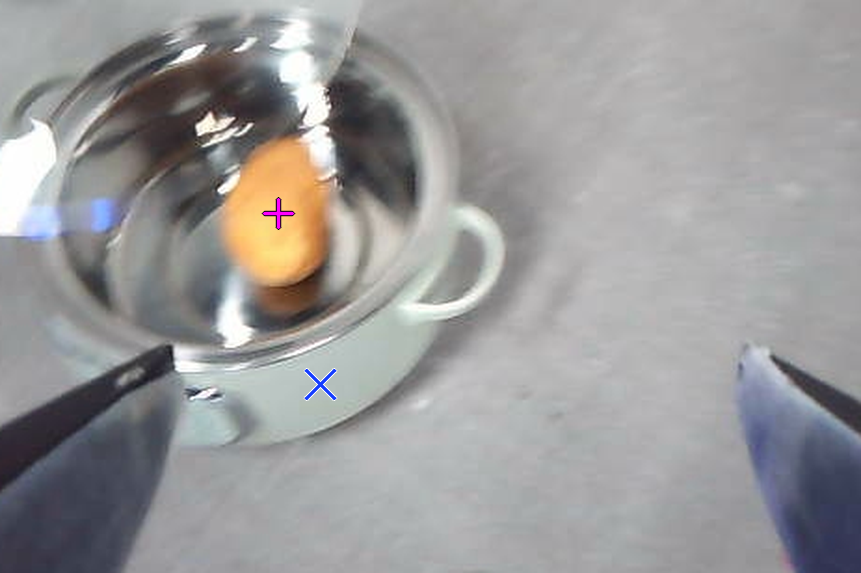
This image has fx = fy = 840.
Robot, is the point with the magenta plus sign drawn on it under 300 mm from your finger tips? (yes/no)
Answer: no
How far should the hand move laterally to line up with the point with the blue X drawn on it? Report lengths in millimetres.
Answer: 76 left
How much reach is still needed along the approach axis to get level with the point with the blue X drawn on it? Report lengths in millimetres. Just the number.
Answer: 270
